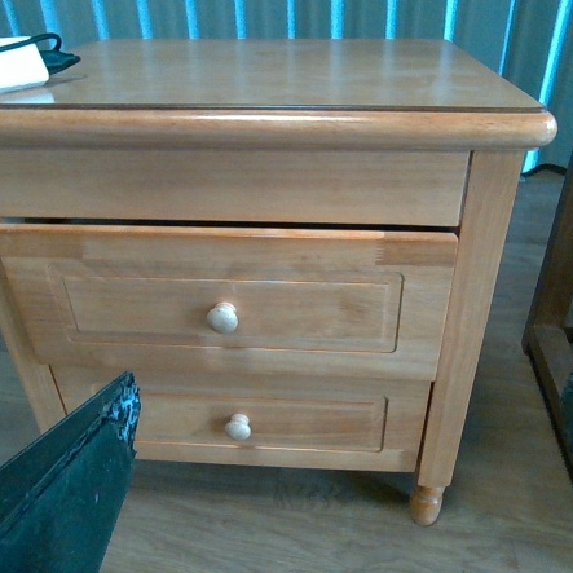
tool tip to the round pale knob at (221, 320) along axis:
11 in
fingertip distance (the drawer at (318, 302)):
13 in
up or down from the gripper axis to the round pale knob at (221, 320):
down
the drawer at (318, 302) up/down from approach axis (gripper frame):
down by 7 in
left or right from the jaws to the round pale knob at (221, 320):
left
